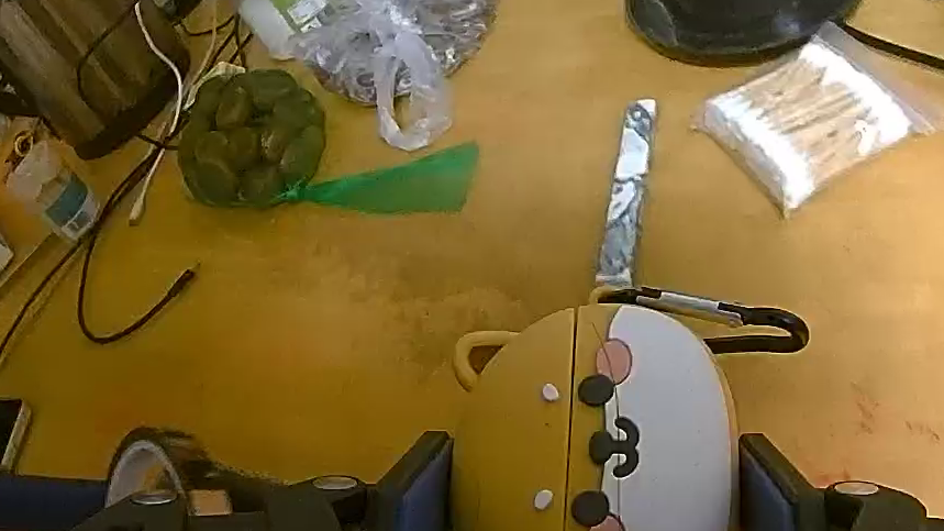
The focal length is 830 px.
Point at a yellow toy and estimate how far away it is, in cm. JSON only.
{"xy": [595, 446], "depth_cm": 11.1}
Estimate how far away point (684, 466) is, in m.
0.113
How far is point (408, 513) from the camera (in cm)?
10.1
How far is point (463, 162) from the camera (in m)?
0.461
